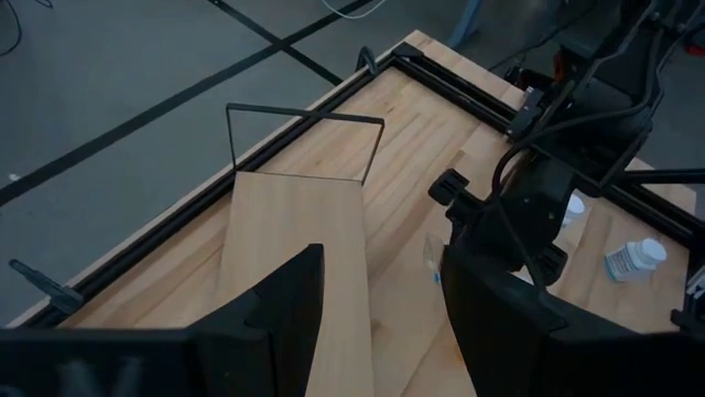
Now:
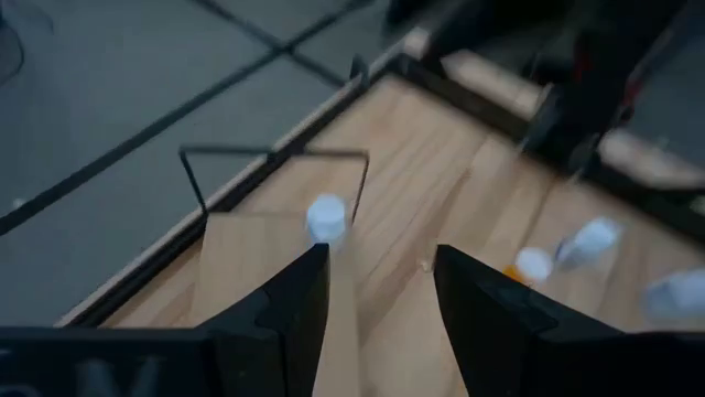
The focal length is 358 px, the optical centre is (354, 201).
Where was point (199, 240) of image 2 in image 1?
[227, 196]
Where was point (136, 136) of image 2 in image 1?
[135, 119]
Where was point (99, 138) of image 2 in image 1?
[98, 119]
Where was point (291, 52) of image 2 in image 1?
[288, 49]
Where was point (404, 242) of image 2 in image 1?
[405, 207]
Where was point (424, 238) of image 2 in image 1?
[422, 205]
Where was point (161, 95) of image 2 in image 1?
[161, 81]
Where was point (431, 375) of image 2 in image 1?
[427, 314]
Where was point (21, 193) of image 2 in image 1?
[16, 169]
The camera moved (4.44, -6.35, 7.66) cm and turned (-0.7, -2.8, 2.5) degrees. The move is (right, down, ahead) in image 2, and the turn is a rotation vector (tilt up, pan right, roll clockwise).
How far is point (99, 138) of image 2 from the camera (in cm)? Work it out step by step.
Match in image 1: (98, 119)
Lens distortion: small
Without the rotation = (98, 119) rotated by (0.7, 2.8, -2.5) degrees = (120, 128)
Disparity in x = 120 − 99 = 21 px
Pixels from centre = 120 − 354 = -234 px
Depth = (focal length × move right − pixels from centre × move ahead) / disparity = (358 × 4.44 − (-234) × 7.66) / 21 = (1589.52 − (-1792.44)) / 21 = 3381.96 / 21 = 161.0 cm
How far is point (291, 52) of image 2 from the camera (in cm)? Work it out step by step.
Match in image 1: (288, 49)
Lens distortion: small
Without the rotation = (288, 49) rotated by (0.7, 2.8, -2.5) degrees = (299, 48)
Disparity in x = 299 − 291 = 8 px, too small to triangulate
Depth ≈ 212.2 cm
